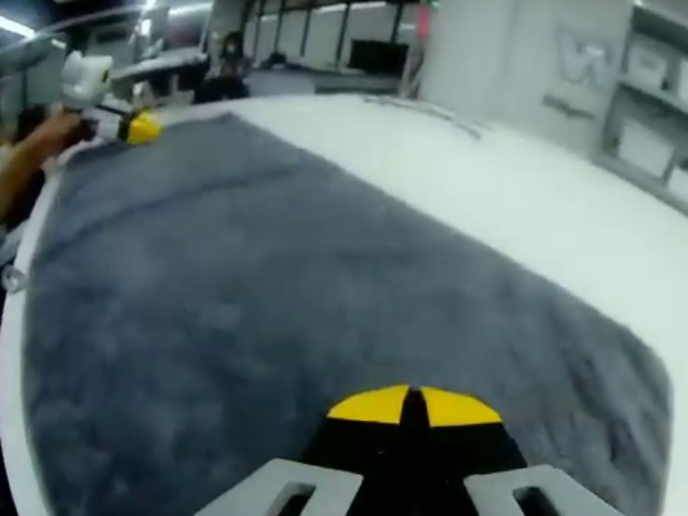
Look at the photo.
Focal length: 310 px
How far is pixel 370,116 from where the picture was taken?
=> 66.2 centimeters
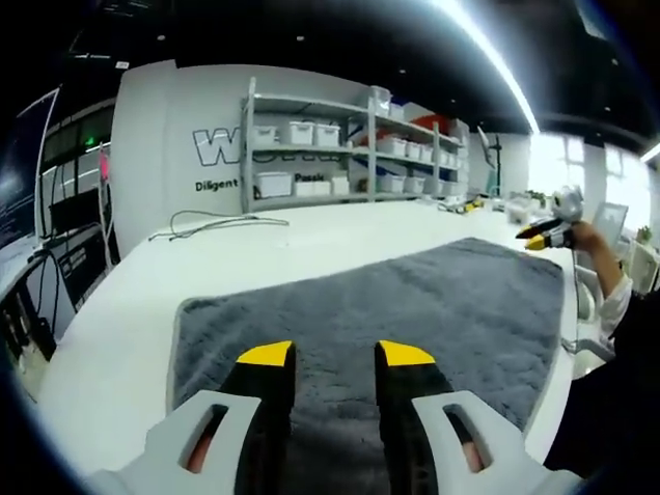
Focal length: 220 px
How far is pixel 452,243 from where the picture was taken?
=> 50.6 centimeters
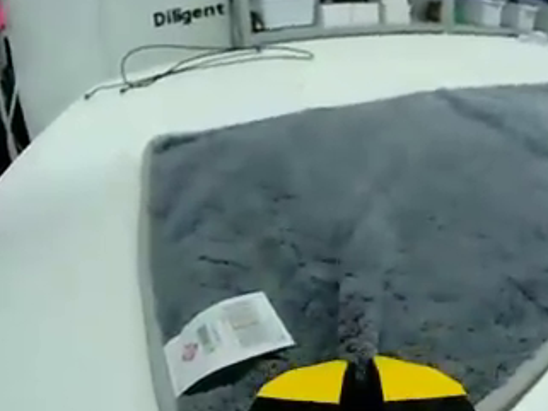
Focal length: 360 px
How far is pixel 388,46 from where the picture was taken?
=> 83.2 centimeters
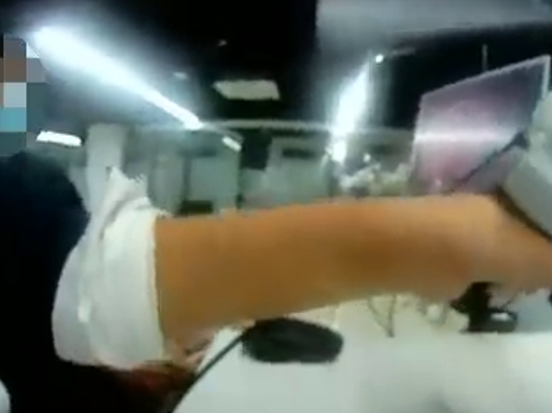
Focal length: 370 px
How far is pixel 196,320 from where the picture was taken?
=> 19.4 centimeters
